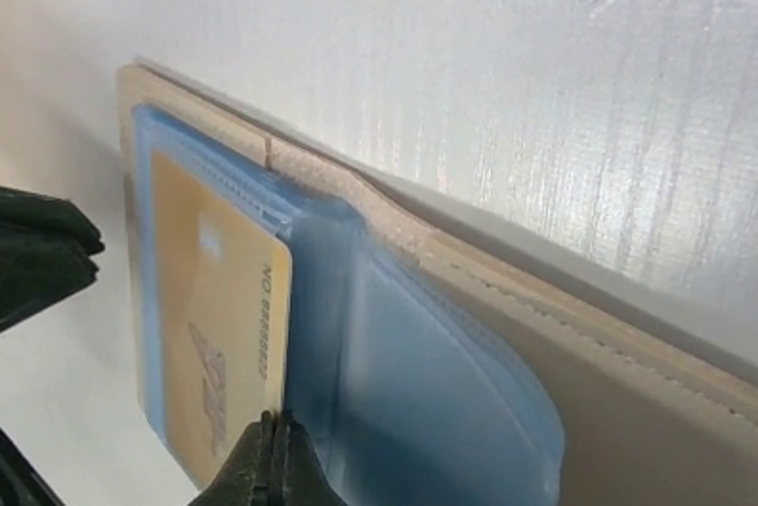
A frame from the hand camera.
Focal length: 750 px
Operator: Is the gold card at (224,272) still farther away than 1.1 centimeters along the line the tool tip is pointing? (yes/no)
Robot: yes
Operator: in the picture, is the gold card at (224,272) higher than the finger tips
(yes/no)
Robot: yes
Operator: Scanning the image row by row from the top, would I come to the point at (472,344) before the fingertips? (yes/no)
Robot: yes
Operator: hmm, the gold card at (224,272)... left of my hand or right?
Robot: left
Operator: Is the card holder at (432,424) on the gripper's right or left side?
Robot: right
